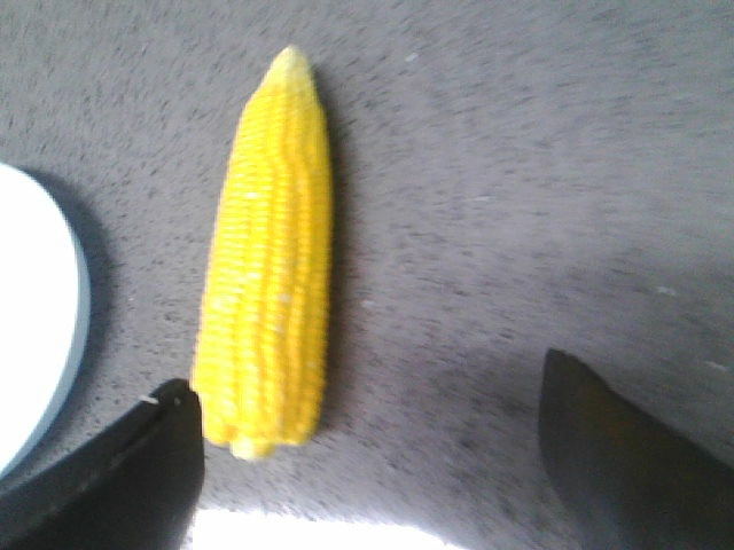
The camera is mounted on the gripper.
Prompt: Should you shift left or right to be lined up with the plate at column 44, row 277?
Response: left

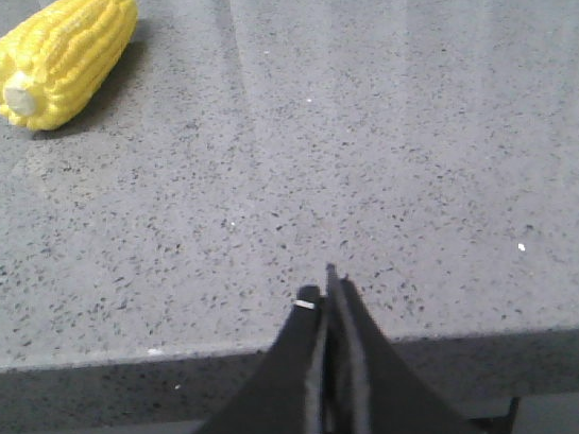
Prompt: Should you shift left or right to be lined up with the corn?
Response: left

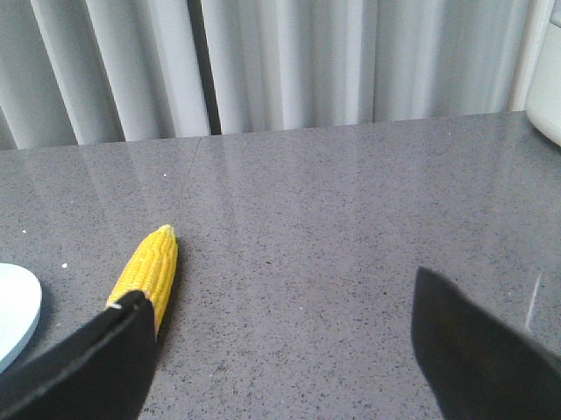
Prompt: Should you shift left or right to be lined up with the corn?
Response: left

